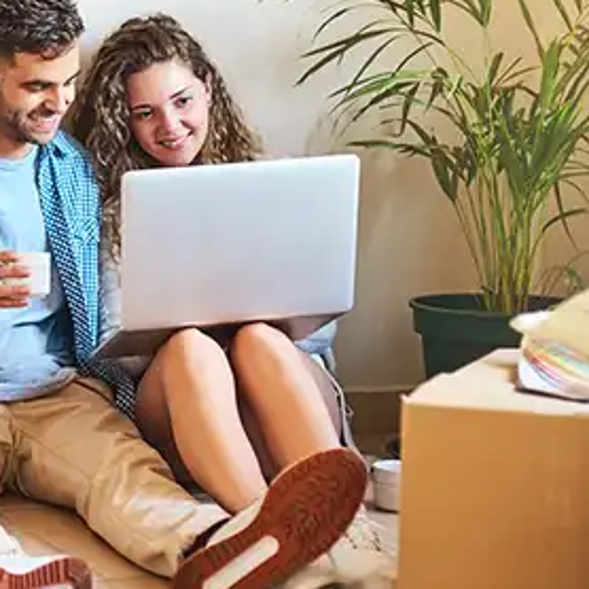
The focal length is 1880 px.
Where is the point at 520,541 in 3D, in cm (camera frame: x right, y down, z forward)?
(24, 26, 200)

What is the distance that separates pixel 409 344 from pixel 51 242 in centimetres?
84

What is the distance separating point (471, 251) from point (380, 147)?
0.25 m

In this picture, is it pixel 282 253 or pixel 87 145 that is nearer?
pixel 282 253

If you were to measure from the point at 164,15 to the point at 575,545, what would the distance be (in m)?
1.48

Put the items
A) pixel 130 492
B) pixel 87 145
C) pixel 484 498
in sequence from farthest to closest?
1. pixel 87 145
2. pixel 130 492
3. pixel 484 498

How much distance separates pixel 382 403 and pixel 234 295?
3.06 feet

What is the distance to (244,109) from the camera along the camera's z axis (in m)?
3.35

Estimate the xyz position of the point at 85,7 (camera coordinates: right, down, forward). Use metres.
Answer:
(-0.36, -0.49, 3.20)

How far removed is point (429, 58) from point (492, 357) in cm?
130

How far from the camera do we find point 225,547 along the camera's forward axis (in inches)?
88.9

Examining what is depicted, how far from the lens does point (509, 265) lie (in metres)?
3.15

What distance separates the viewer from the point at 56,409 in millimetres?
2862

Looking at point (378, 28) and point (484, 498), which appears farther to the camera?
point (378, 28)

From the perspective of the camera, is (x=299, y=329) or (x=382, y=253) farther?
(x=382, y=253)

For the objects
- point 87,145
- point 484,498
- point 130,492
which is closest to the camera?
point 484,498

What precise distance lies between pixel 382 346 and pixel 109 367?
0.69 meters

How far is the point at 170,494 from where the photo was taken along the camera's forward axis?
2.58 m

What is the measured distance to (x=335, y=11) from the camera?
340cm

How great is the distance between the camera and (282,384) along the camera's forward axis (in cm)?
265

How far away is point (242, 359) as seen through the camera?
8.85 ft

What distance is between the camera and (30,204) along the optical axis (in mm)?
2974

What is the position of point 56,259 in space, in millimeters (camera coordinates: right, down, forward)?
(-378, -55, 2983)
